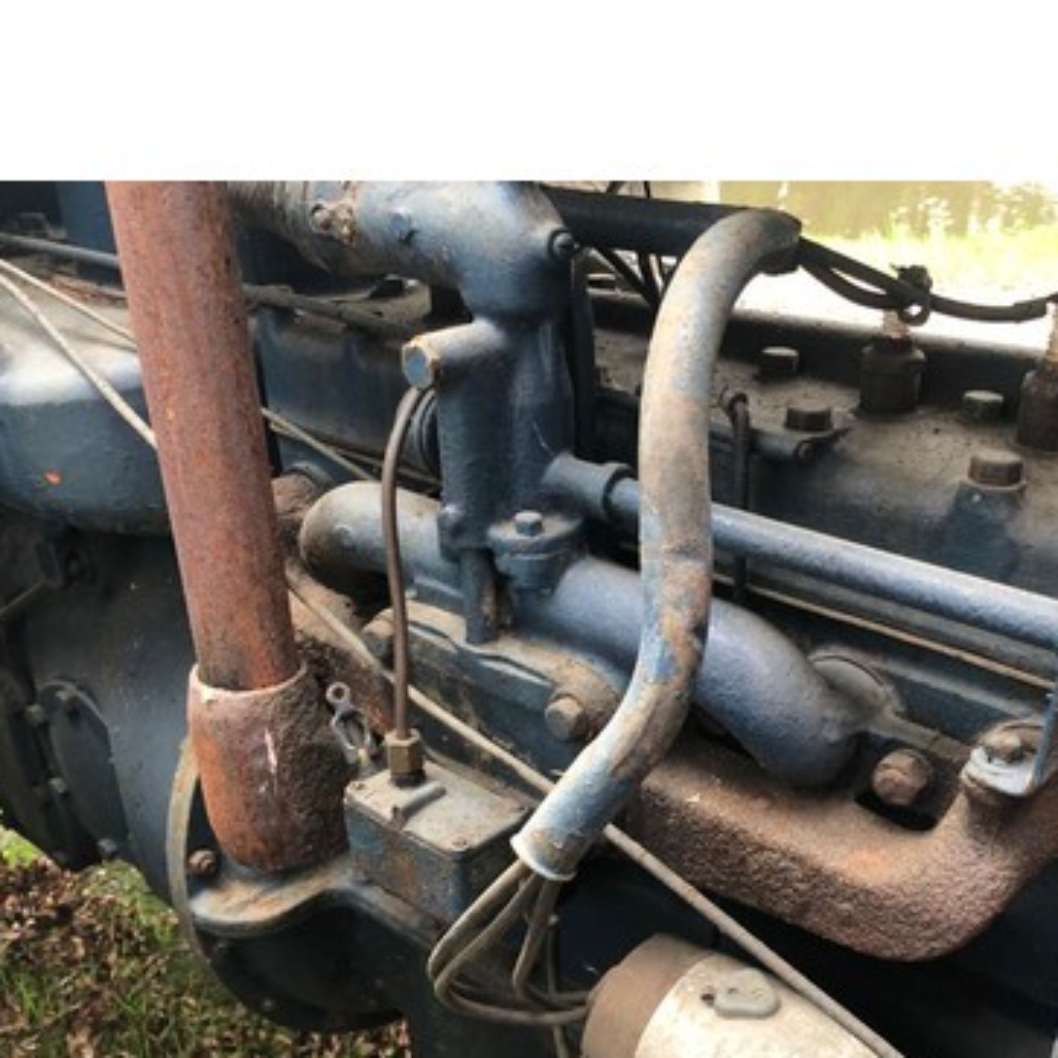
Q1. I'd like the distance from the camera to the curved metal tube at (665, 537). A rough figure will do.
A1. approx. 98 cm

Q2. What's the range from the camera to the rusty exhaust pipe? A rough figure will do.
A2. approx. 108 cm

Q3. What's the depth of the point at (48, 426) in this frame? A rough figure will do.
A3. approx. 123 cm

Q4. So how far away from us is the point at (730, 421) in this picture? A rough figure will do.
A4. approx. 109 cm

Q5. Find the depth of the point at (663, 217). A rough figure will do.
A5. approx. 108 cm

